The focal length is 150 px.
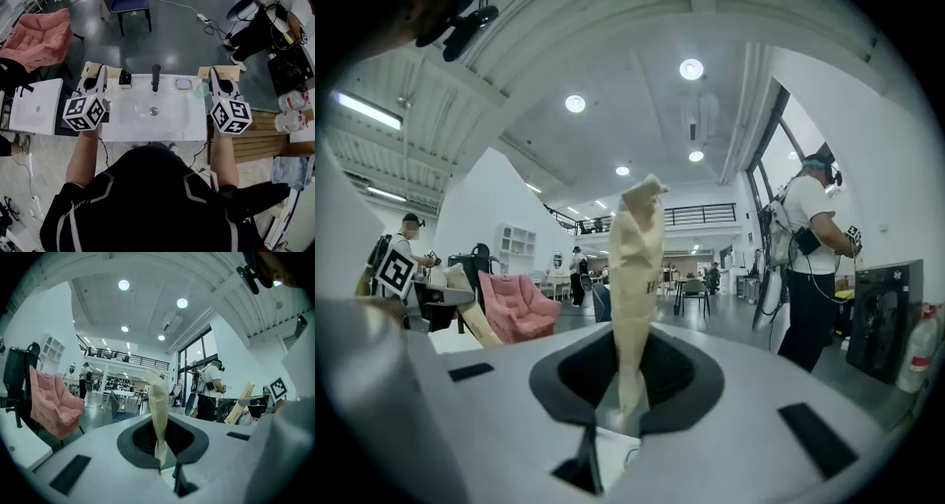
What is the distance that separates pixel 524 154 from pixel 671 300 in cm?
816.6

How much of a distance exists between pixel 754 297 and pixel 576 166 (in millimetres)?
8362

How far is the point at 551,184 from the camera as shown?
7.291 meters

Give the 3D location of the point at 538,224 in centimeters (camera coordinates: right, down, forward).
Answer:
(-255.6, -73.9, 375.4)

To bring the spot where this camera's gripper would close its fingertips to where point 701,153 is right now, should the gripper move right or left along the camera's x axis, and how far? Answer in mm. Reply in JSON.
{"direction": "right", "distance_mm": 2473}

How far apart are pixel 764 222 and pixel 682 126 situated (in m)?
3.922

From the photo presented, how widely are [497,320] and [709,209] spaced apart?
6.852m

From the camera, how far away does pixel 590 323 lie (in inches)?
95.63

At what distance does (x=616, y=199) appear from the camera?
8.383 meters

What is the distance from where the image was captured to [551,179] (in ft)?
22.533

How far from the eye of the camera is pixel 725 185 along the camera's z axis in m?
5.504

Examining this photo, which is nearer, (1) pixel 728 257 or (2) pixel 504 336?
(2) pixel 504 336

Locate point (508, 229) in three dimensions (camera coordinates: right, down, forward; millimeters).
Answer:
(-2738, -486, 2810)

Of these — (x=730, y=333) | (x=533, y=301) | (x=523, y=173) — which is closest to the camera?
(x=533, y=301)

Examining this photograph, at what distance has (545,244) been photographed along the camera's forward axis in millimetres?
4005

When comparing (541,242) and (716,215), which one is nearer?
(541,242)

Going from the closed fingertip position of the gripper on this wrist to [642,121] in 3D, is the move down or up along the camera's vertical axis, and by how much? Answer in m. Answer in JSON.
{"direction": "up", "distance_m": 4.350}

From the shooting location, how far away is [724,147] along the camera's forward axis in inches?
165.69

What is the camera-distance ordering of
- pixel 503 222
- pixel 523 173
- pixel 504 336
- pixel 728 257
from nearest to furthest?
pixel 504 336 < pixel 503 222 < pixel 728 257 < pixel 523 173

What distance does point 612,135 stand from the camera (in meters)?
4.615

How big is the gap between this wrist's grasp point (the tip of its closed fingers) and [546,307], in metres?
1.577

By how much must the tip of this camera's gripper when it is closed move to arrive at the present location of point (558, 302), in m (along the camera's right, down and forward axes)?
(-0.710, 0.481, 1.275)

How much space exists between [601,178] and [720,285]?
7705mm

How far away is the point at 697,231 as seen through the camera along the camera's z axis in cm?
550.5

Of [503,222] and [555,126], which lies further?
[555,126]

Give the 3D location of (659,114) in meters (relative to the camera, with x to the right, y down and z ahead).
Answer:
(0.949, -4.315, 3.699)

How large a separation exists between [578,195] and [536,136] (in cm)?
414.4
